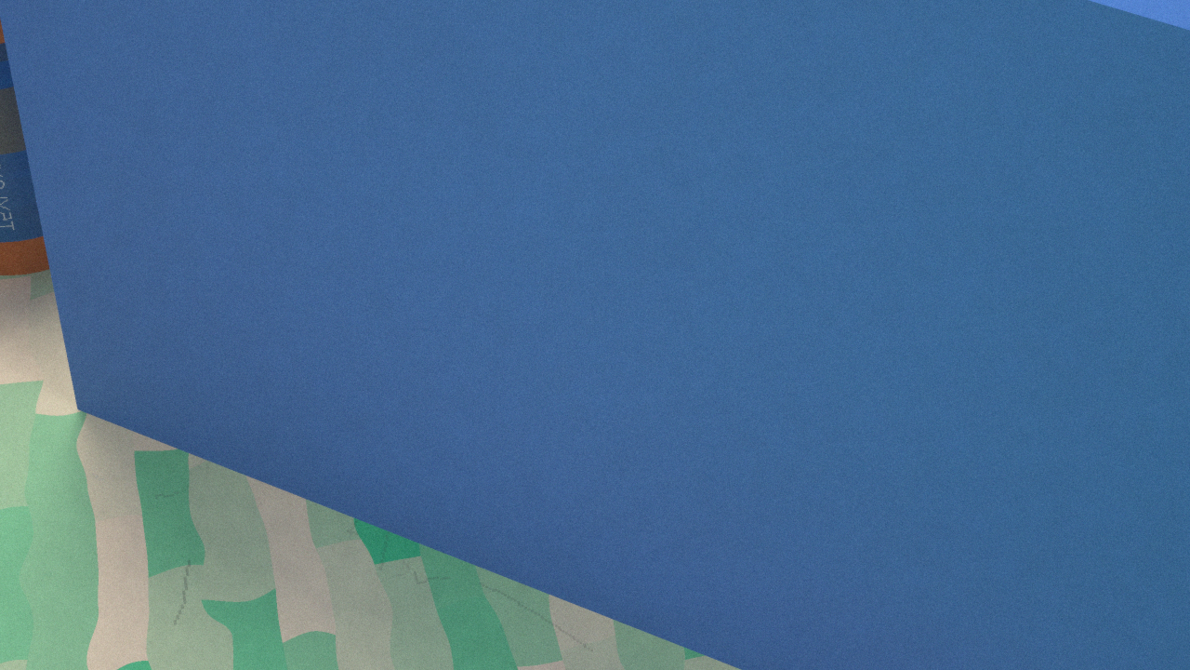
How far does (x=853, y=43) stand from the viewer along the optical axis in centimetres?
23.9

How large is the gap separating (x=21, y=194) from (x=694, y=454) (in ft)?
0.808

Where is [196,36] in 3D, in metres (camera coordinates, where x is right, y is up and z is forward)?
(-0.090, 0.067, 0.293)

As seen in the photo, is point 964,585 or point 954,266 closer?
point 954,266

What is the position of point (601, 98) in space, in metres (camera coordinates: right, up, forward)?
(0.001, 0.049, 0.266)

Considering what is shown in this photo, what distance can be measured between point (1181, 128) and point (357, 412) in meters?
0.221

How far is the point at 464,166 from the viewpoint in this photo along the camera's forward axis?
290 millimetres

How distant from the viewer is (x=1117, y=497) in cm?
28.5

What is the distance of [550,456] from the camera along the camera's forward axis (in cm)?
34.2

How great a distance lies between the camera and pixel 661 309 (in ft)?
0.973

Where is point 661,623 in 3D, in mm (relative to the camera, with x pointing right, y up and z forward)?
(19, -83, 372)

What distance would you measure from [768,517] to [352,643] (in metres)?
0.123

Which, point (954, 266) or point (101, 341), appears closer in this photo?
point (954, 266)

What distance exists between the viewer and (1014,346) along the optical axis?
270 millimetres

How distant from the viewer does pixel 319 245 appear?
322 millimetres

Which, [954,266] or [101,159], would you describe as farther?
[101,159]

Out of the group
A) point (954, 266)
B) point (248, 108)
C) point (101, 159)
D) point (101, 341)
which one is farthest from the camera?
point (101, 341)

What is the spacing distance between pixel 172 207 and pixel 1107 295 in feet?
0.736

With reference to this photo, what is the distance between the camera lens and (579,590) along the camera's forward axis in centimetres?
37.5

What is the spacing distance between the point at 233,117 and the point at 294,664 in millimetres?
149

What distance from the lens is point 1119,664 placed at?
31.8 cm

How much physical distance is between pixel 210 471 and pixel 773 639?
0.580 ft

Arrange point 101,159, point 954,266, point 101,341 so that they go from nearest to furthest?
point 954,266 → point 101,159 → point 101,341
